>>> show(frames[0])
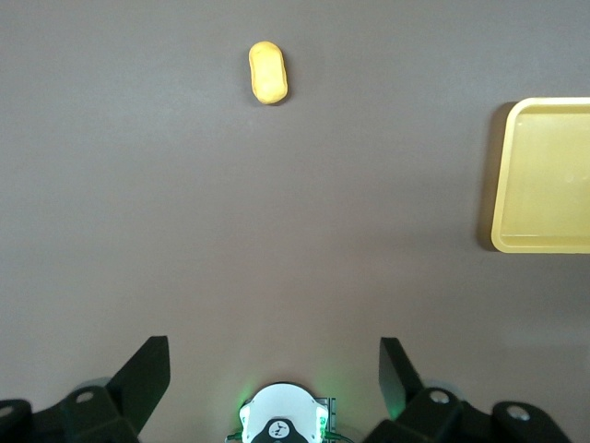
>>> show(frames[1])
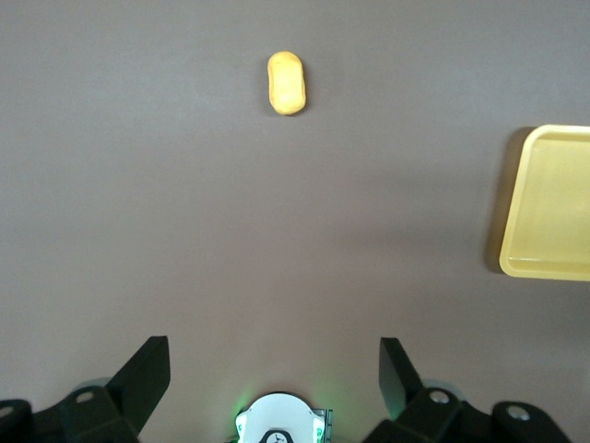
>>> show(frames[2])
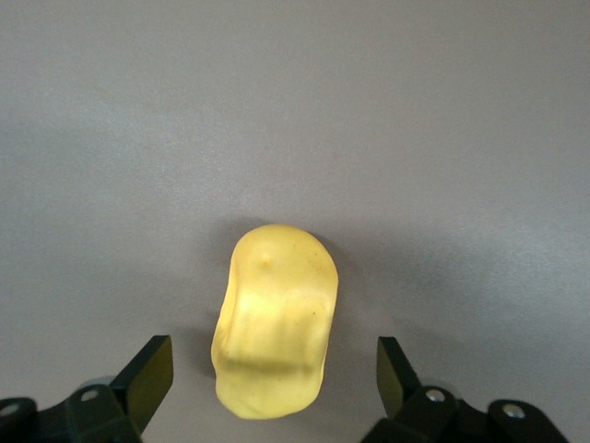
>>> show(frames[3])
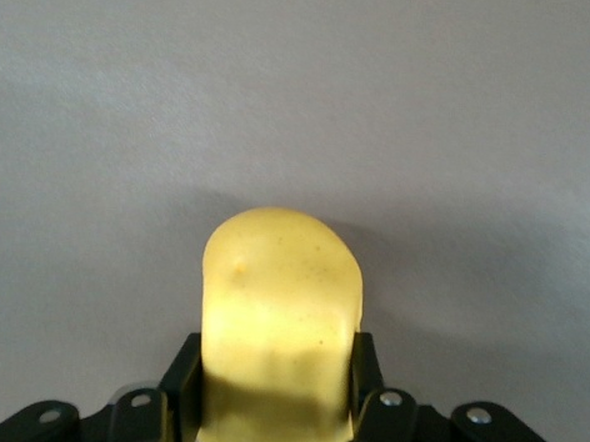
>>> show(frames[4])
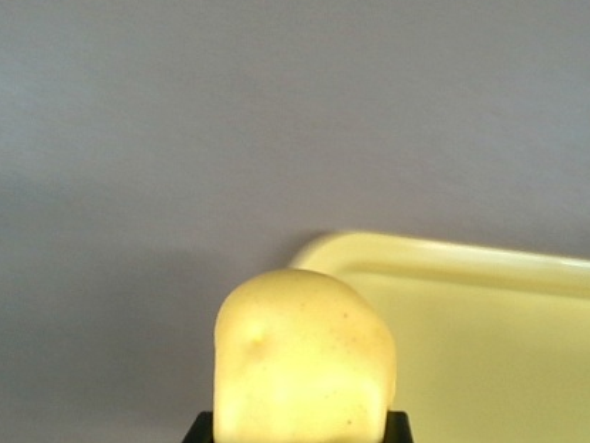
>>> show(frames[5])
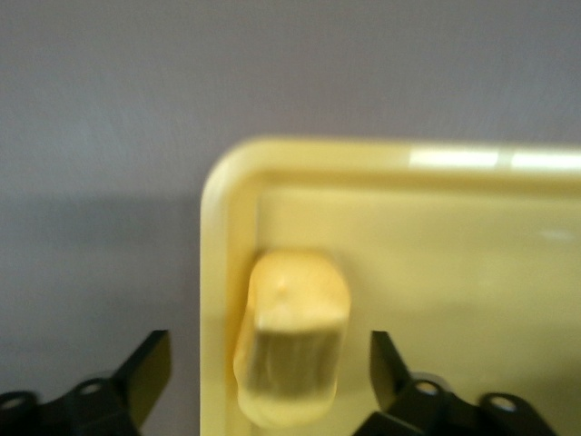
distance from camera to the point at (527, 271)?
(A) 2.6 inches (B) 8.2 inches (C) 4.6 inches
(B)
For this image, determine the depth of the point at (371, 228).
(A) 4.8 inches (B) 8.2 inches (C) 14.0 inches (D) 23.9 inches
(B)
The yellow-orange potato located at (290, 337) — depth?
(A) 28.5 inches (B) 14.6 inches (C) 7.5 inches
(C)
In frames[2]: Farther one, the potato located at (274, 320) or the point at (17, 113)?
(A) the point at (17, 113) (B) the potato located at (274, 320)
(A)
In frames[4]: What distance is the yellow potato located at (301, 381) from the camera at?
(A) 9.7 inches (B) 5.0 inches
(B)
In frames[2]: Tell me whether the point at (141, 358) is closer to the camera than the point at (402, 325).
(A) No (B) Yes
(B)
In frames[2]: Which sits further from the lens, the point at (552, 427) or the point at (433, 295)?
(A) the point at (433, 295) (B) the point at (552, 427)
(A)
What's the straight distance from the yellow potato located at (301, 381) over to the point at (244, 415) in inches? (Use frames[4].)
0.7 inches
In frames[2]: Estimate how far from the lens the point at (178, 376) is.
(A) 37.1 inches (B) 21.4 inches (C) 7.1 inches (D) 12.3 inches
(C)
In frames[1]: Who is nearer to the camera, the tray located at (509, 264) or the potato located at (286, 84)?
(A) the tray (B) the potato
(B)
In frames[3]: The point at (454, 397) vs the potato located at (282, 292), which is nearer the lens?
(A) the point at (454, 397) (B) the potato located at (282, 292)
(B)
